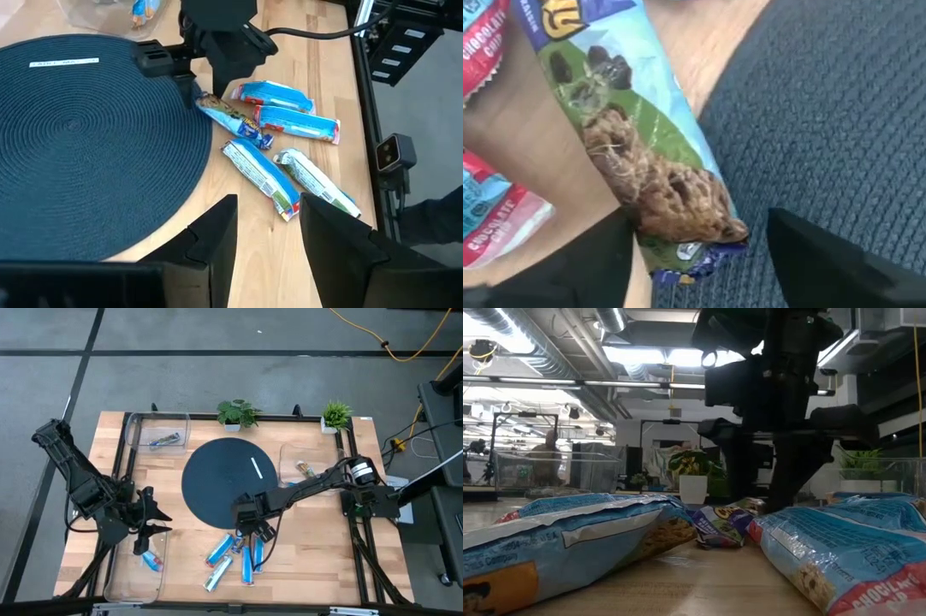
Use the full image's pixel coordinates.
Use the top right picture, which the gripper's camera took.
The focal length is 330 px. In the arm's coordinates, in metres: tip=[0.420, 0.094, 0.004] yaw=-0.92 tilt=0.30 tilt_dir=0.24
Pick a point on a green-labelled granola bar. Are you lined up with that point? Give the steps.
Green-labelled granola bar: pixel (645, 144)
Spot straight below the gripper: (698, 230)
Offset right in the picture ≈ -0.018 m
Offset up in the picture ≈ 0.028 m
Picture right, in the arm's axes = (cos(yaw), sin(yaw)) = (cos(-0.92), sin(-0.92)) = (0.606, -0.796)
Picture up, in the arm's axes = (-sin(yaw), cos(yaw)) = (0.796, 0.606)
Move = offset right × picture right + offset up × picture up = -0.018 × (0.606, -0.796) + 0.028 × (0.796, 0.606) = (0.011, 0.031) m
Target = tip + move = (0.420, 0.094) + (0.011, 0.031) = (0.431, 0.125) m
Distance to move = √(0.011² + 0.031²) = 0.033 m
Lined up (within 0.02 m)? 0.033 ≥ 0.02, so no
